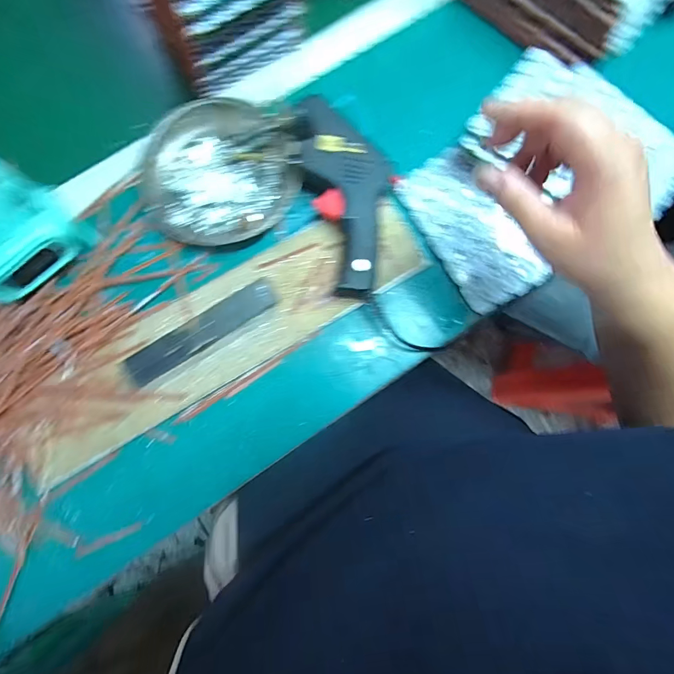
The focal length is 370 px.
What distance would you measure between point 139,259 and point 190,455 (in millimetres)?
188

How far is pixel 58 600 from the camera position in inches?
12.09

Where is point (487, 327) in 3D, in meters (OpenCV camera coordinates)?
(0.442, -0.028, 1.073)

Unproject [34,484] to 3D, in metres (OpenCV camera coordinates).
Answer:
(-0.259, 0.127, 0.313)

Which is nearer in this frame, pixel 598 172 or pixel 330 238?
pixel 598 172

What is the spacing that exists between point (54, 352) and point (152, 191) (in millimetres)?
171

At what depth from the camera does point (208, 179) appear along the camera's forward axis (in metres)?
0.355

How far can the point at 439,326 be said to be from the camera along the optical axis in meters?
0.345

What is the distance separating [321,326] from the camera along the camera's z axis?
1.117 ft

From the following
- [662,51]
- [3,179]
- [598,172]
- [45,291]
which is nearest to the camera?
[598,172]

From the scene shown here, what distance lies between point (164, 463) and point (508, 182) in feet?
1.142

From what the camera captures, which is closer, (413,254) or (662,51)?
(413,254)

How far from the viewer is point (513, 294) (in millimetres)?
341

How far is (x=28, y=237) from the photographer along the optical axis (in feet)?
1.016

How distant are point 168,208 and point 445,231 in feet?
0.869

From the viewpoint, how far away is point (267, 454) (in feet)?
1.083

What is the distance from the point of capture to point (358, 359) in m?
0.342

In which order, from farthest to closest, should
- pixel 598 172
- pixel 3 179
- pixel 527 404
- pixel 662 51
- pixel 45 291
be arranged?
pixel 527 404
pixel 662 51
pixel 45 291
pixel 3 179
pixel 598 172

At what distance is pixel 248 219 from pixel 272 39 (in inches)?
7.16

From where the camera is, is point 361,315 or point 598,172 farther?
point 361,315

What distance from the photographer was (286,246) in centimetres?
34.7

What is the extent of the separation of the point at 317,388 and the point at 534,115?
25.4cm

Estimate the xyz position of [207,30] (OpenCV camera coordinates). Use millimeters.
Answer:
(-109, -259, 309)
